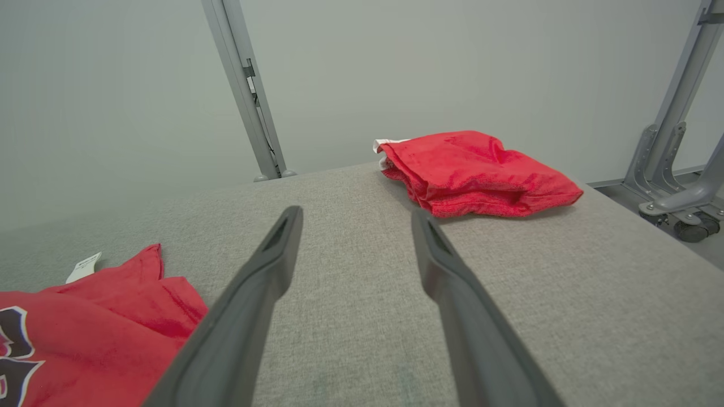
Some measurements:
Which of these is closer to the viewer: the spot at [282, 163] or the spot at [511, 311]? Answer in a sentence.
I'd say the spot at [511, 311].
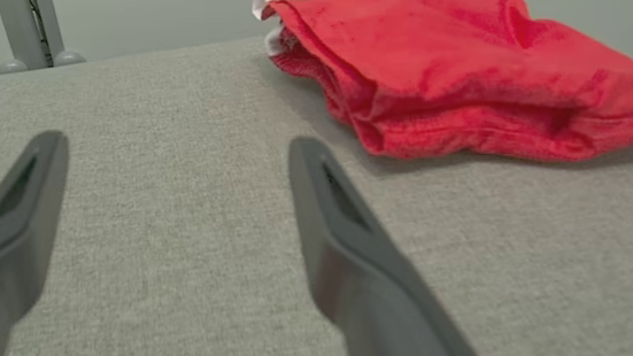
Which of these is closer to the viewer: the spot at [477, 280] or the spot at [594, 208]? Answer in a sentence.
I'd say the spot at [477, 280].
